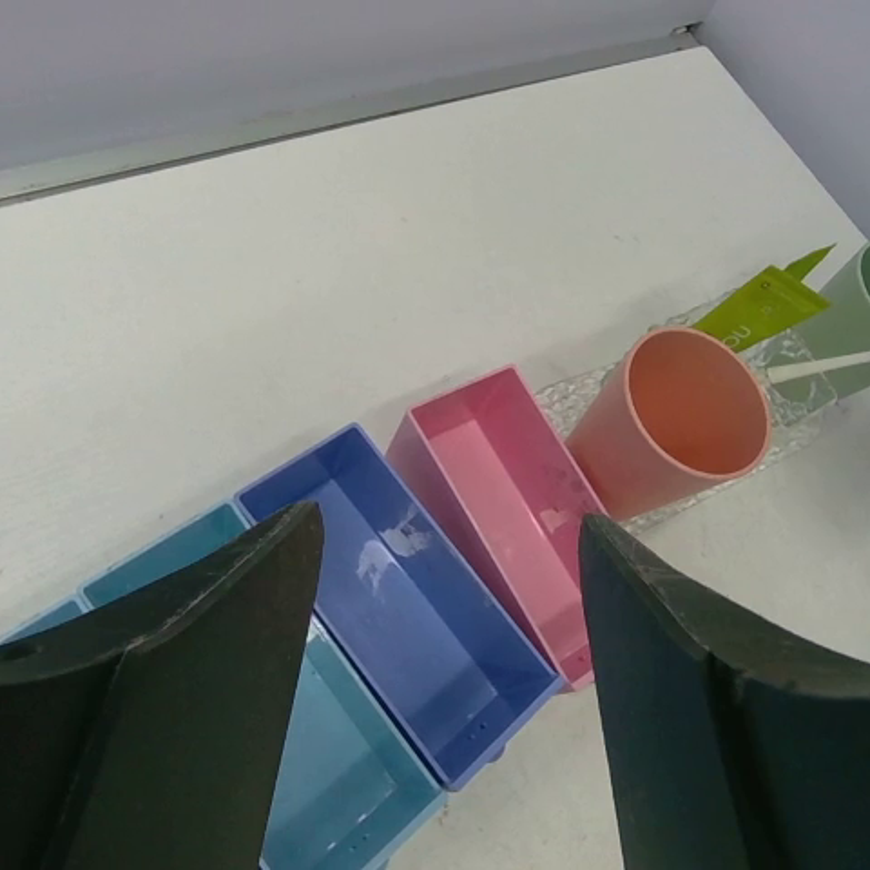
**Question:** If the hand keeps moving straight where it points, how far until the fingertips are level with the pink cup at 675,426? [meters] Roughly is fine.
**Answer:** ~0.20m

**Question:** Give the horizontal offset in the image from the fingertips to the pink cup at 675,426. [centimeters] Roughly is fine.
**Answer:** 13cm to the right

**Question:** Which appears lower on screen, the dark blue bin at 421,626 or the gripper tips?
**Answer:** the dark blue bin at 421,626

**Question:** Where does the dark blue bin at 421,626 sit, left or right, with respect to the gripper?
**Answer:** left

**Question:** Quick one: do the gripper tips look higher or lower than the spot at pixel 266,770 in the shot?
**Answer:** higher

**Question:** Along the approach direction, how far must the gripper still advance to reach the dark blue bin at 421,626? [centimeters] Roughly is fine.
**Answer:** ~9cm

